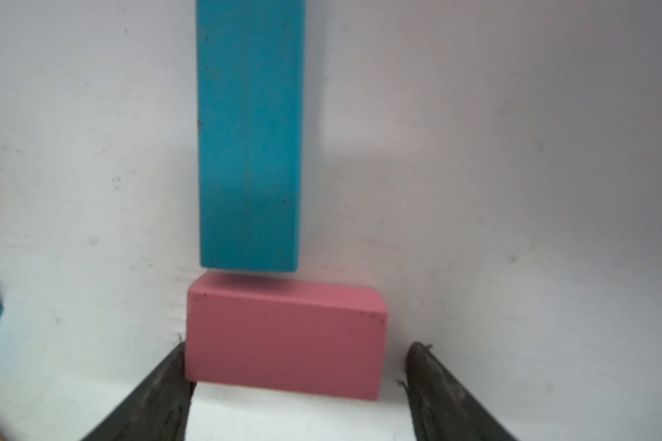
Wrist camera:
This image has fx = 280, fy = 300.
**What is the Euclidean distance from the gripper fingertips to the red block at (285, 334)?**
~2.7 centimetres

